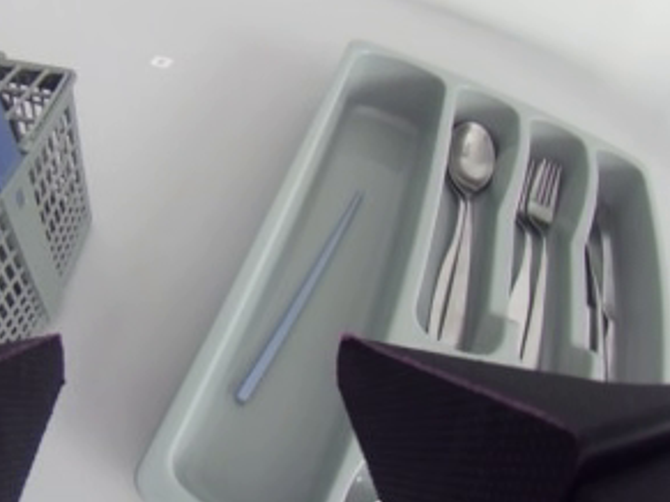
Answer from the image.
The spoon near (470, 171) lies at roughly 396 mm from the camera.
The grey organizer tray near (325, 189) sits 373 mm from the camera.
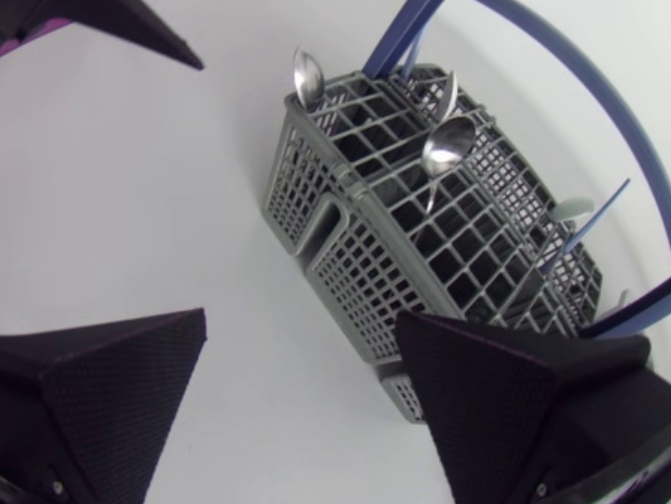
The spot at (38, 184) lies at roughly 204 mm from the camera.
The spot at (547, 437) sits 42 mm from the camera.
